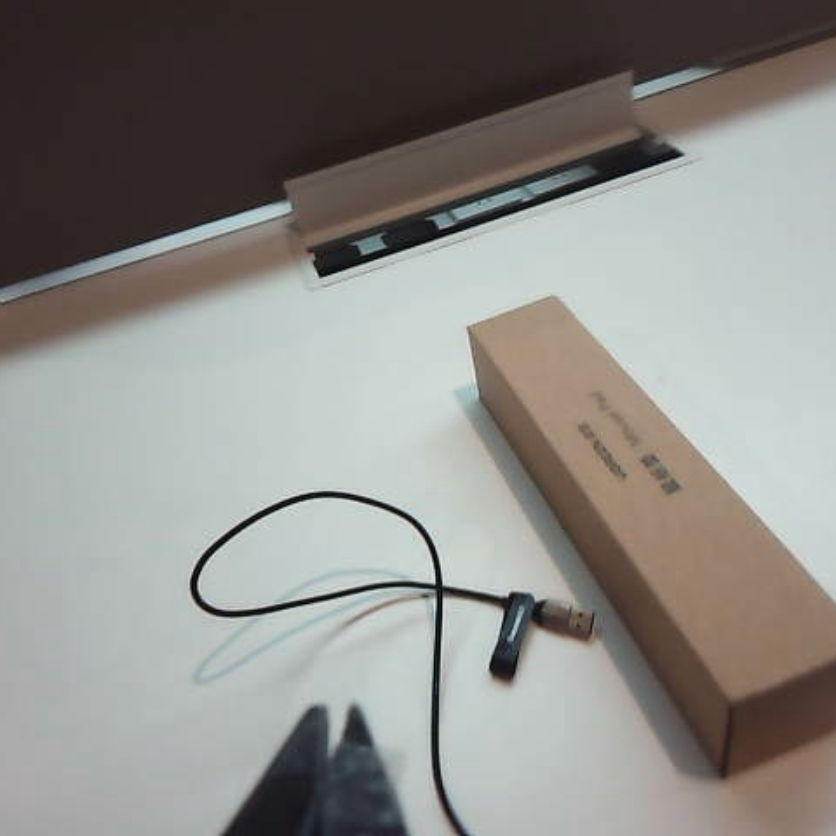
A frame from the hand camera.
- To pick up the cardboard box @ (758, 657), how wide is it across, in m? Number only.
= 0.085
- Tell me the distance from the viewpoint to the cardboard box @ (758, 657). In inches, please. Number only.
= 12.8
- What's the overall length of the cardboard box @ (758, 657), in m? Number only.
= 0.297
